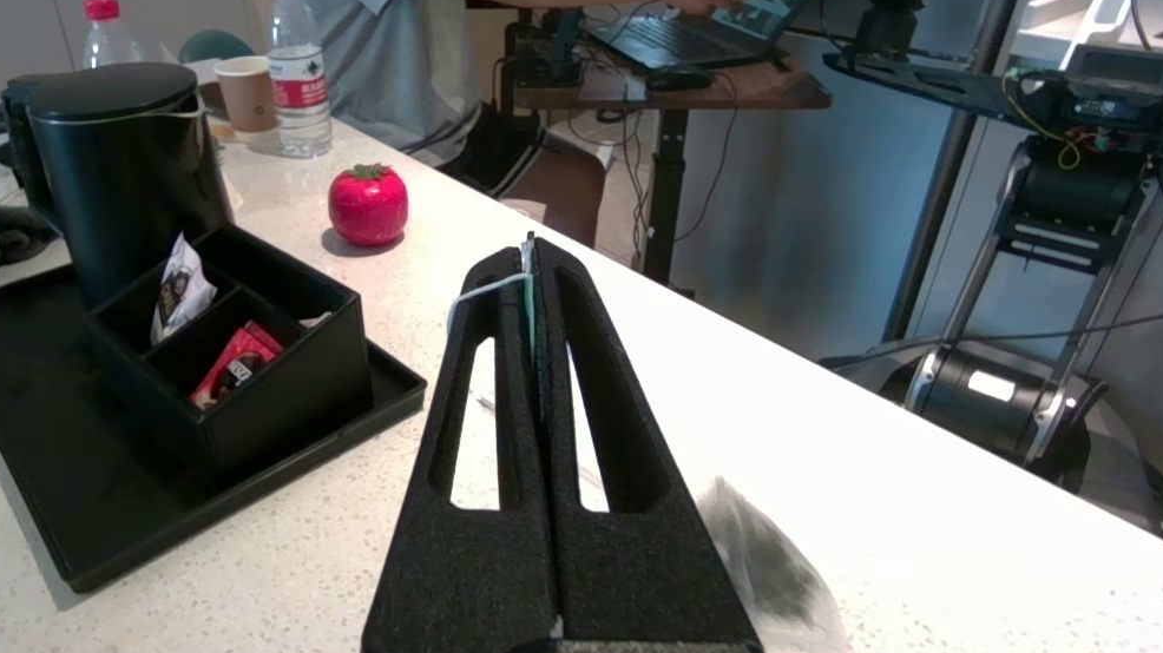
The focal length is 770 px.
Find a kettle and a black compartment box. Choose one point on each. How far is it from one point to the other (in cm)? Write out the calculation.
Kettle: pixel (111, 144), depth ~ 52.7 cm
Black compartment box: pixel (310, 388), depth ~ 47.8 cm
Gap in the image plane ~ 22.1 cm
Depth gap = 52.7 - 47.8 = 4.9 cm
Total distance = sqrt(gap in the image plane**2 + depth gap**2) = sqrt(22.1**2 + 4.9**2) = 22.6 cm
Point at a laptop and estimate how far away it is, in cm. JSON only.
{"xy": [720, 40], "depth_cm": 143.9}
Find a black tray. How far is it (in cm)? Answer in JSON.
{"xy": [122, 500], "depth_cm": 46.2}
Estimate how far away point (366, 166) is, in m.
0.726
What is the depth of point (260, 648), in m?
0.379
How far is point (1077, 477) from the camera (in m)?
1.205
